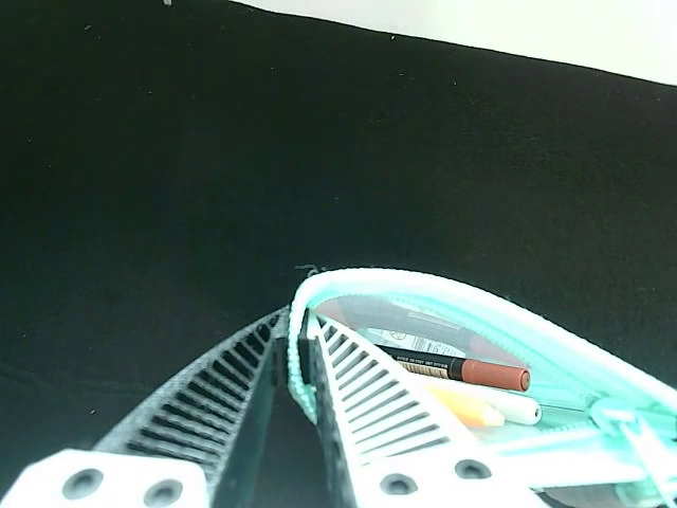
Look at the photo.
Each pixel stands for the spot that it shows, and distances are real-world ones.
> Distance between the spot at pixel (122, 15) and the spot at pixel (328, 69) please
It comes to 137mm.
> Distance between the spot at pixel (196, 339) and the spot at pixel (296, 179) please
It comes to 116mm.
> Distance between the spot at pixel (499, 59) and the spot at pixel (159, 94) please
It comes to 229mm.
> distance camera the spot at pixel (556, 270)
About 313mm from the camera.
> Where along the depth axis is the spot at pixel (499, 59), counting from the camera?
Its depth is about 332mm.
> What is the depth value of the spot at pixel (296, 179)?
Looks like 305mm.
